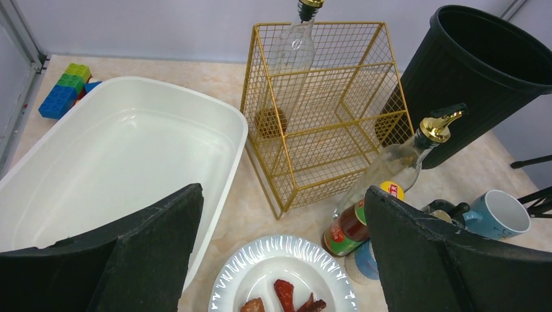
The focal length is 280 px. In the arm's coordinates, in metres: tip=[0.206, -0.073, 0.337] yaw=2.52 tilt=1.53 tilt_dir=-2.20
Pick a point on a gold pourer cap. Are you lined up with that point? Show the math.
Gold pourer cap: at (433, 125)
Where the gripper would land if it went straight down: (234, 301)
Offset right in the picture ≈ 0.190 m
Offset up in the picture ≈ 0.146 m
Picture right, in the arm's axes = (cos(yaw), sin(yaw)) = (cos(2.52), sin(2.52)) = (-0.813, 0.582)
Picture up, in the arm's axes = (-sin(yaw), cos(yaw)) = (-0.582, -0.813)
Move = offset right · picture right + offset up · picture up = 0.190 · (-0.813, 0.582) + 0.146 · (-0.582, -0.813) = (-0.239, -0.008) m
New position = tip + move = (0.206, -0.073) + (-0.239, -0.008) = (-0.033, -0.081) m
Distance to move = √((-0.239)² + (-0.008)²) = 0.239 m
Lined up (within 0.02 m)? 0.239 ≥ 0.02, so no
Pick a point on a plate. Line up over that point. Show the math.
Plate: at (282, 257)
Where the gripper would land if it went straight down: (234, 301)
Offset right in the picture ≈ 0.067 m
Offset up in the picture ≈ 0.065 m
Picture right, in the arm's axes = (cos(yaw), sin(yaw)) = (cos(2.52), sin(2.52)) = (-0.813, 0.582)
Picture up, in the arm's axes = (-sin(yaw), cos(yaw)) = (-0.582, -0.813)
Move = offset right · picture right + offset up · picture up = 0.067 · (-0.813, 0.582) + 0.065 · (-0.582, -0.813) = (-0.092, -0.014) m
New position = tip + move = (0.206, -0.073) + (-0.092, -0.014) = (0.114, -0.087) m
Distance to move = √((-0.092)² + (-0.014)²) = 0.093 m
Already lined up (within 0.02 m)? 0.093 ≥ 0.02, so no
